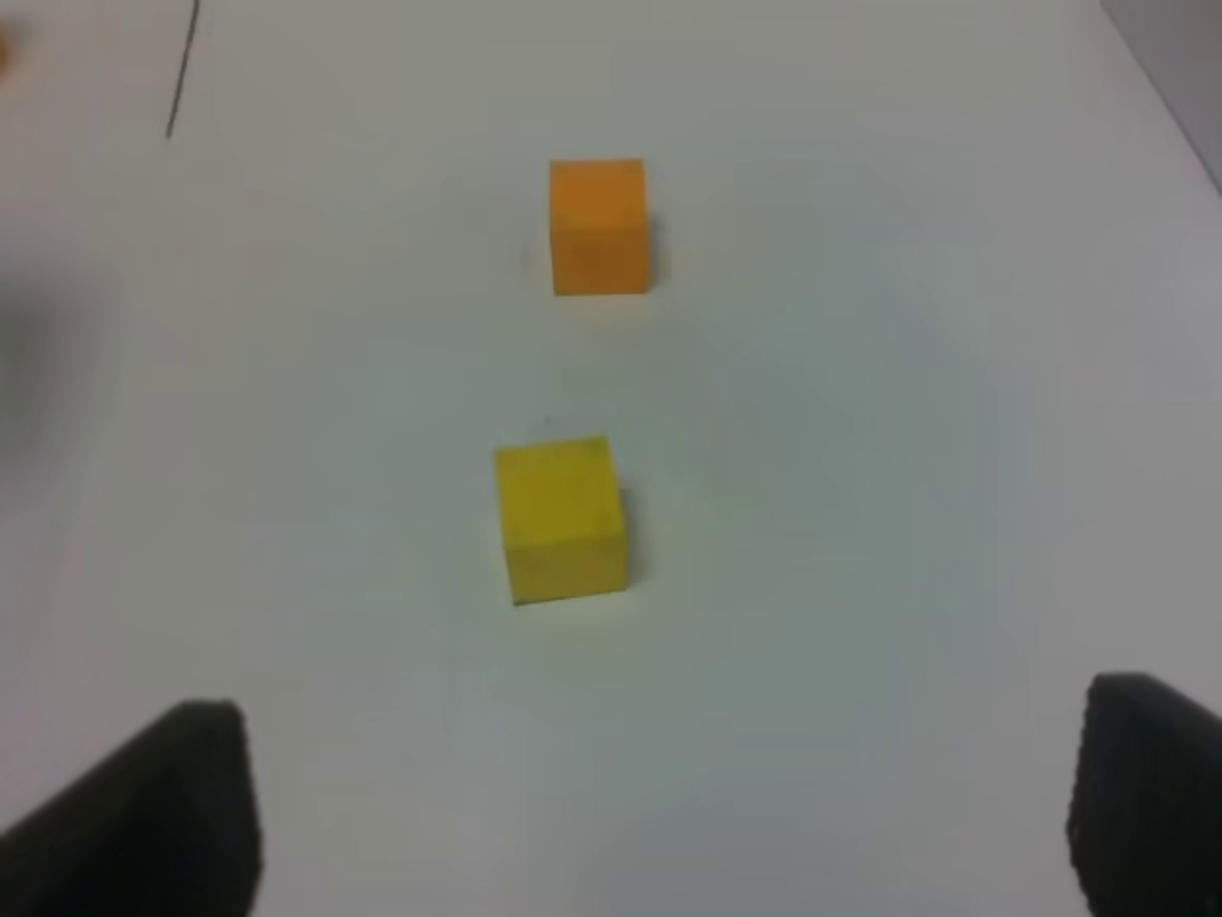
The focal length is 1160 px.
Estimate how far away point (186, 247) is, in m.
0.520
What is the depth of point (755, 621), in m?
0.405
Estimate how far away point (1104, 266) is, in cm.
52.1
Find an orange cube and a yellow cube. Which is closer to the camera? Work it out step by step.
Orange cube: pixel (598, 228), depth ≈ 46.9 cm
Yellow cube: pixel (560, 518), depth ≈ 38.2 cm
Depths: 38.2 < 46.9
Answer: yellow cube
